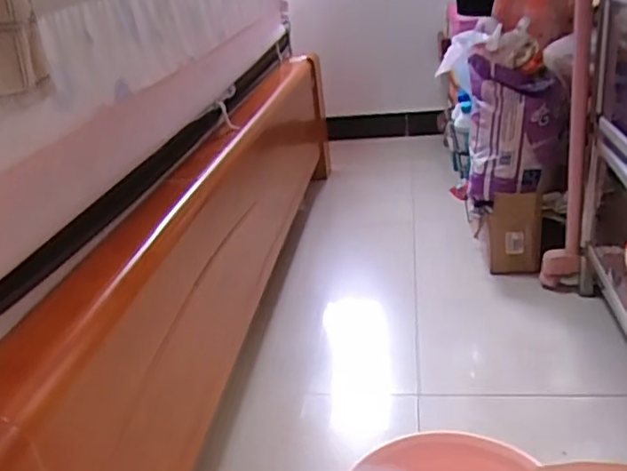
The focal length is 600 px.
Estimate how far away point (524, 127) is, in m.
1.355
